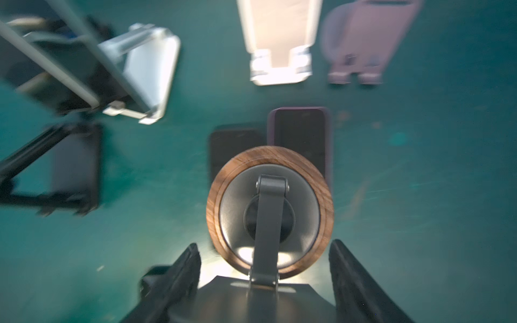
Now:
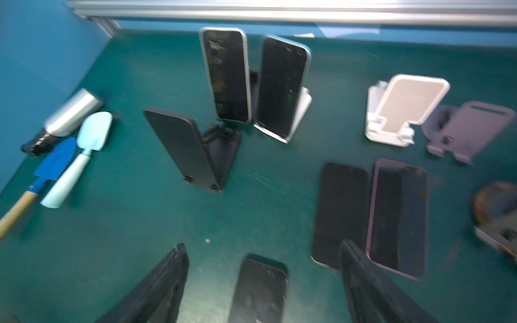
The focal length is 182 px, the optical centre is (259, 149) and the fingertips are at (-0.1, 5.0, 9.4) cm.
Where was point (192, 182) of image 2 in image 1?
[53, 211]
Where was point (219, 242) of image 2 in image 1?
[113, 266]
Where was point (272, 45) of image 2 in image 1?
out of view
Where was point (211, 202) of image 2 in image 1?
[88, 225]
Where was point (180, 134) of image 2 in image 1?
out of view
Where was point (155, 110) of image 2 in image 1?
out of view
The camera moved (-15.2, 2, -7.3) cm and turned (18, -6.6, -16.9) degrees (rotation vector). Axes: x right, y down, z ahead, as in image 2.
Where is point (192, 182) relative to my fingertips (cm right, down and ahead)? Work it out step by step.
In image 1: (53, 211)
Lens distortion: small
With the camera's turn undone = (53, 211) rotated by (-18, 6.6, 16.9) degrees = (61, 207)
Shift in x = 61 − 192 = -131 px
Pixels from centre = 61 − 259 = -198 px
Depth = (focal length × move right − pixels from centre × move ahead) / shift = (182 × (-15.2) − (-198) × (-7.3)) / (-131) = (-2766.4 − 1445.4) / (-131) = -4211.8 / (-131) = 32.2 cm
Right of the camera ≈ -11.9 cm
Down from the camera ≈ 5.4 cm
From the fingertips = (right, down, depth) − fingertips = (-11.9, 5.4, 32.2) − (-0.1, 5.0, 9.4) = (-11.8, 0.4, 22.8) cm
Would the fingertips close on that exact spot? no
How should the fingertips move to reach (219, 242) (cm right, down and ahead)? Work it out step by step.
In image 1: (113, 266)
Lens distortion: small
With the camera's turn undone = (113, 266) rotated by (-18, 6.6, 16.9) degrees = (76, 291)
Shift in x = 76 − 219 = -143 px
Pixels from centre = 76 − 259 = -183 px
Depth = (focal length × move right − pixels from centre × move ahead) / shift = (182 × (-15.2) − (-183) × (-7.3)) / (-143) = (-2766.4 − 1335.9) / (-143) = -4102.3 / (-143) = 28.7 cm
Right of the camera ≈ -6.4 cm
Down from the camera ≈ 13.8 cm
From the fingertips = (right, down, depth) − fingertips = (-6.4, 13.8, 28.7) − (-0.1, 5.0, 9.4) = (-6.3, 8.8, 19.3) cm
Would the fingertips close on that exact spot? no
